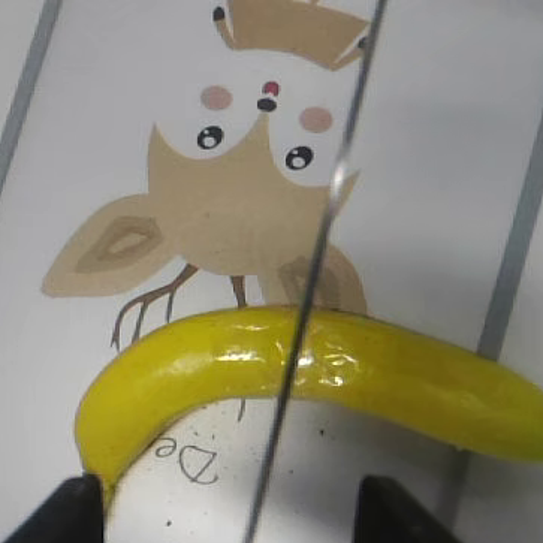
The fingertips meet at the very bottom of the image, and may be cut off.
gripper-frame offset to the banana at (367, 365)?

right: 0.050 m, down: 0.027 m and forward: 0.137 m

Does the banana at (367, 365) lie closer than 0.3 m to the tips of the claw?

yes

